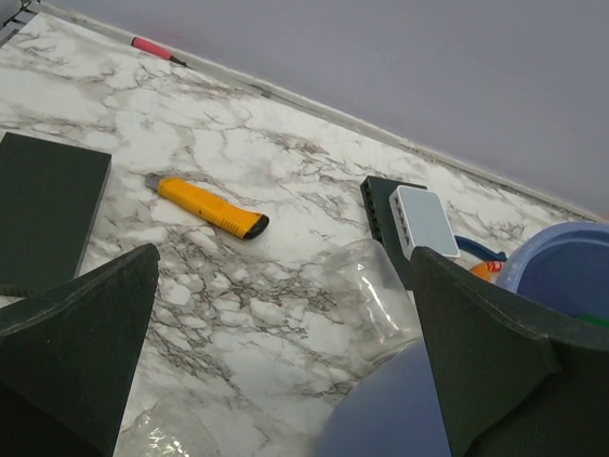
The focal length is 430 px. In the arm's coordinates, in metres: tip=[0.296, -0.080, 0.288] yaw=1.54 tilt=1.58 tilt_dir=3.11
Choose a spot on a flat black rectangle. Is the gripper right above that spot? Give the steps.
Flat black rectangle: pixel (29, 213)
Where the gripper would land: (165, 428)
Gap right in the image ≈ -0.157 m
Gap up in the image ≈ 0.156 m
Image right, in the arm's axes = (cos(yaw), sin(yaw)) = (cos(1.54), sin(1.54)) = (0.031, 1.000)
Image up, in the arm's axes = (-sin(yaw), cos(yaw)) = (-1.000, 0.031)
Move = gap right · image right + gap up · image up = -0.157 · (0.031, 1.000) + 0.156 · (-1.000, 0.031) = (-0.161, -0.152) m
Goal = tip + move = (0.296, -0.080) + (-0.161, -0.152) = (0.135, -0.232) m
Length of the move = √((-0.161)² + (-0.152)²) = 0.221 m
Lined up (within 0.02 m)? 0.221 ≥ 0.02, so no
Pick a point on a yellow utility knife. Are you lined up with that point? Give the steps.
Yellow utility knife: pixel (214, 209)
Where the gripper would land: (165, 428)
Gap right in the image ≈ 0.006 m
Gap up in the image ≈ 0.211 m
Image right, in the arm's axes = (cos(yaw), sin(yaw)) = (cos(1.54), sin(1.54)) = (0.031, 1.000)
Image up, in the arm's axes = (-sin(yaw), cos(yaw)) = (-1.000, 0.031)
Move = gap right · image right + gap up · image up = 0.006 · (0.031, 1.000) + 0.211 · (-1.000, 0.031) = (-0.211, 0.013) m
Goal = tip + move = (0.296, -0.080) + (-0.211, 0.013) = (0.085, -0.067) m
Length of the move = √((-0.211)² + 0.013²) = 0.211 m
Lined up (within 0.02 m)? 0.211 ≥ 0.02, so no
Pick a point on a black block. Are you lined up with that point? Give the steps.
Black block: pixel (387, 223)
Where the gripper would land: (165, 428)
Gap right in the image ≈ 0.223 m
Gap up in the image ≈ 0.250 m
Image right, in the arm's axes = (cos(yaw), sin(yaw)) = (cos(1.54), sin(1.54)) = (0.031, 1.000)
Image up, in the arm's axes = (-sin(yaw), cos(yaw)) = (-1.000, 0.031)
Move = gap right · image right + gap up · image up = 0.223 · (0.031, 1.000) + 0.250 · (-1.000, 0.031) = (-0.243, 0.231) m
Goal = tip + move = (0.296, -0.080) + (-0.243, 0.231) = (0.053, 0.151) m
Length of the move = √((-0.243)² + 0.231²) = 0.335 m
Lined up (within 0.02 m)? 0.335 ≥ 0.02, so no
